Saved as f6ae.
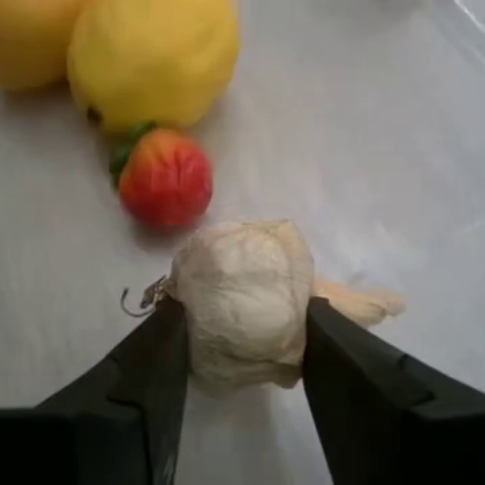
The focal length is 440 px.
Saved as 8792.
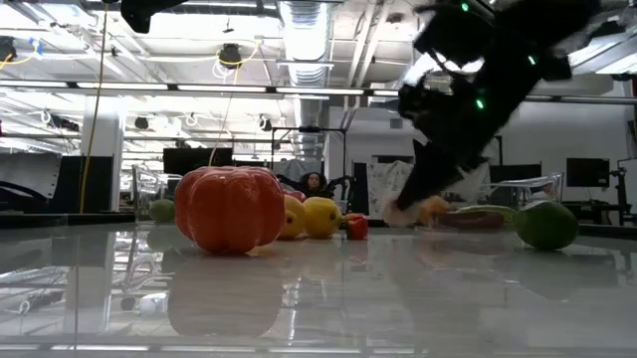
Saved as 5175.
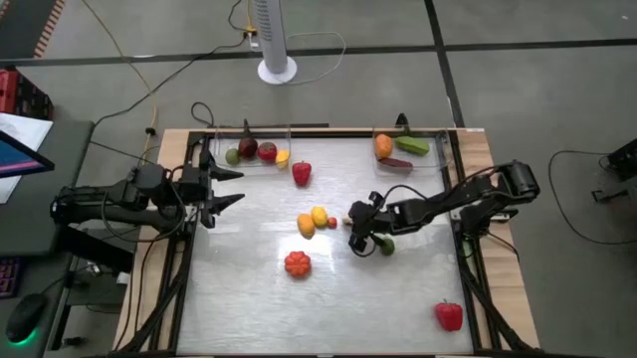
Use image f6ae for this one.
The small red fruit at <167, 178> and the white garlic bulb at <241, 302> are 2.2 in apart.
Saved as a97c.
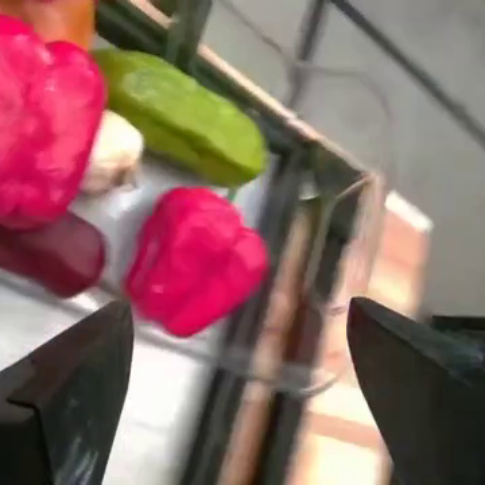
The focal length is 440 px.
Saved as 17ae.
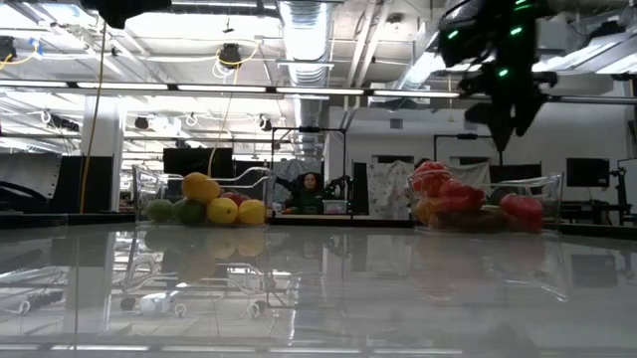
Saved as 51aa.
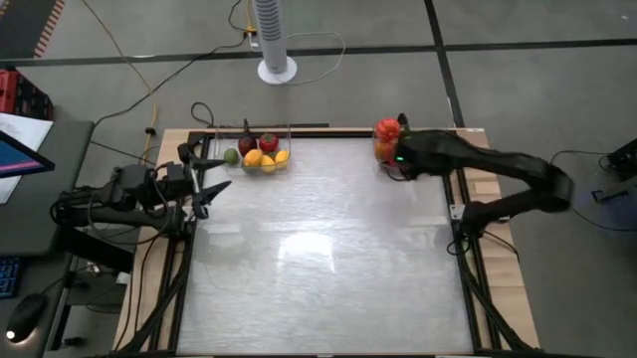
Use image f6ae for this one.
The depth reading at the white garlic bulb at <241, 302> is 3.9 in.
